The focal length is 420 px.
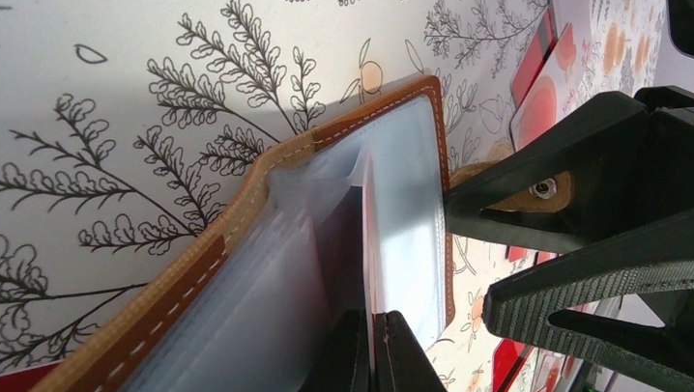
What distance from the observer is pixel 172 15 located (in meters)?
0.072

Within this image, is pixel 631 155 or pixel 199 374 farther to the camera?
pixel 631 155

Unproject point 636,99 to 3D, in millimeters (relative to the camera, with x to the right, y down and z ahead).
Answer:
(112, -37, 155)

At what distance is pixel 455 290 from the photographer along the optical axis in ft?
0.601

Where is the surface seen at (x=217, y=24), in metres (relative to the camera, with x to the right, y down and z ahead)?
(-0.024, -0.032, 0.079)

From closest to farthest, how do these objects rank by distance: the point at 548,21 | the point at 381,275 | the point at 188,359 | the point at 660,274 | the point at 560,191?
the point at 188,359 < the point at 660,274 < the point at 381,275 < the point at 560,191 < the point at 548,21

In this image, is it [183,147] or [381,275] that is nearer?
[183,147]

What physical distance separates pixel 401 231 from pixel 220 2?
0.269ft

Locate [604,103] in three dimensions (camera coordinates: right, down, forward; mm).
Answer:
(93, -33, 145)

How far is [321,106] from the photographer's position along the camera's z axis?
0.102 metres

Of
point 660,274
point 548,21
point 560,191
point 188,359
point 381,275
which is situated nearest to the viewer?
point 188,359

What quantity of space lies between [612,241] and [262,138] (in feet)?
0.291

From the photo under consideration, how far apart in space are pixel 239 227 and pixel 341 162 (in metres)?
0.031

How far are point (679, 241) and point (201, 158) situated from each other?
109mm

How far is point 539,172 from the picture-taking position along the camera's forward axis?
14.2 centimetres

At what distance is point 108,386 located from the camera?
0.229ft

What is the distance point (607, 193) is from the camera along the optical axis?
15.2cm

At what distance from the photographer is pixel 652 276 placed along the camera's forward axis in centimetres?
9.5

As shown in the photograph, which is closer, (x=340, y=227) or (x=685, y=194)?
(x=340, y=227)

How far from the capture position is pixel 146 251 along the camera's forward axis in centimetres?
7.8

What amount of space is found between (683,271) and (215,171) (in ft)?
0.349

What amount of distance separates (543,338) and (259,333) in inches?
3.01

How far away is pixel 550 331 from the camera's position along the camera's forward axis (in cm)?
11.0
